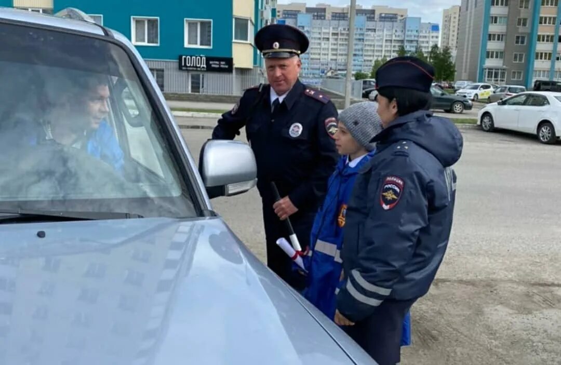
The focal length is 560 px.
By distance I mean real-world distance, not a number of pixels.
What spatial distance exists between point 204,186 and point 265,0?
48.8 metres

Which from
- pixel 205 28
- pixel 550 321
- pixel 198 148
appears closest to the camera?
pixel 550 321

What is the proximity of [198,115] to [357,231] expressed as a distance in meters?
18.6

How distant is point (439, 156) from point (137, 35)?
1283 inches

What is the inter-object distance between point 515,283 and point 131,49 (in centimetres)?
404

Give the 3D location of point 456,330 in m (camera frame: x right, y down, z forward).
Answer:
(1.27, 1.07, 4.06)

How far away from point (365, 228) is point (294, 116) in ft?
4.19

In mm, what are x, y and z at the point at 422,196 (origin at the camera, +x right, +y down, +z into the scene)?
(544, 54, 2146)

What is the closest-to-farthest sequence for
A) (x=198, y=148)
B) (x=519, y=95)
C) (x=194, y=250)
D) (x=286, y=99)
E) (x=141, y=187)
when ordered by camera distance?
(x=194, y=250)
(x=141, y=187)
(x=286, y=99)
(x=198, y=148)
(x=519, y=95)

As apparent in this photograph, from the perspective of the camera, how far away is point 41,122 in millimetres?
2037

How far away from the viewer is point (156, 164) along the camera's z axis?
2.19 metres

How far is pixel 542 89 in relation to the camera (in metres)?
42.4

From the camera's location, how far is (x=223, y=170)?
7.65ft

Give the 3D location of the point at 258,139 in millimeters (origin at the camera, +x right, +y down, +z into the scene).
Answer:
(-133, -263, 3455)

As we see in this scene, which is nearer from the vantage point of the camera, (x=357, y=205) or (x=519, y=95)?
(x=357, y=205)

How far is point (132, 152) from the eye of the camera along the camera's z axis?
219 cm

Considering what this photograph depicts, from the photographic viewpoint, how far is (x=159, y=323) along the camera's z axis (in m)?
1.30

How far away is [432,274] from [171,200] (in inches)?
44.6

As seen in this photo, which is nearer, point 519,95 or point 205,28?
point 519,95

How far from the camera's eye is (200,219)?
204 cm

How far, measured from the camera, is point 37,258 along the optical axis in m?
1.55

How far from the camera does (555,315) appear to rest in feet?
14.3

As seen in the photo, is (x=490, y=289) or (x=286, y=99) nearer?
(x=286, y=99)
